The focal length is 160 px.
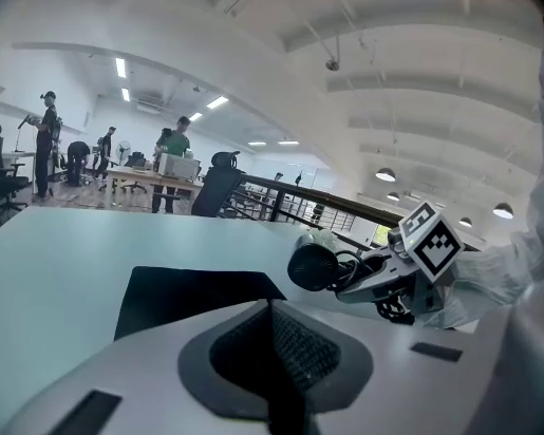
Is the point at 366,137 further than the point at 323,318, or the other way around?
the point at 366,137

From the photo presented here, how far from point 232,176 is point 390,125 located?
450.9 cm

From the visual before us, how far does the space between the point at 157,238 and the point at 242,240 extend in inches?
9.81

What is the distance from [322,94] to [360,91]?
34.14 inches

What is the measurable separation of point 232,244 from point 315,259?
28.3 centimetres

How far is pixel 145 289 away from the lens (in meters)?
0.17

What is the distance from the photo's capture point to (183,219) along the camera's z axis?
0.52 metres

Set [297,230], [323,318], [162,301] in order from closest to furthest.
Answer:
1. [323,318]
2. [162,301]
3. [297,230]

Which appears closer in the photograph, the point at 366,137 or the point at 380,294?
the point at 380,294

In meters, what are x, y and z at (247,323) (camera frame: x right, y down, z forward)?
(-0.014, 0.061, 0.080)

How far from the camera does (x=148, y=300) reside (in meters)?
0.16

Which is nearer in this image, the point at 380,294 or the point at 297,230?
the point at 380,294

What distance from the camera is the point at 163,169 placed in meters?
1.57

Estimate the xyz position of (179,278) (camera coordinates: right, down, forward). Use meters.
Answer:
(-0.149, 0.097, 0.223)

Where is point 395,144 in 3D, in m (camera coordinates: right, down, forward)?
(3.552, -2.139, 3.739)

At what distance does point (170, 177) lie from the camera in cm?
161.8

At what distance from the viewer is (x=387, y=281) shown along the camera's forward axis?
179 millimetres

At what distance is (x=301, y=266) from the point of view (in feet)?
0.75

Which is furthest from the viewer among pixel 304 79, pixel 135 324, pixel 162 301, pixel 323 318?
pixel 304 79

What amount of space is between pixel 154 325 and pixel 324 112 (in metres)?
4.46

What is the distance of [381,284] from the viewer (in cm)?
18.3

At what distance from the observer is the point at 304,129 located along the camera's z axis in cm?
320.5

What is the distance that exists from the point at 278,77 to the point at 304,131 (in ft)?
4.03
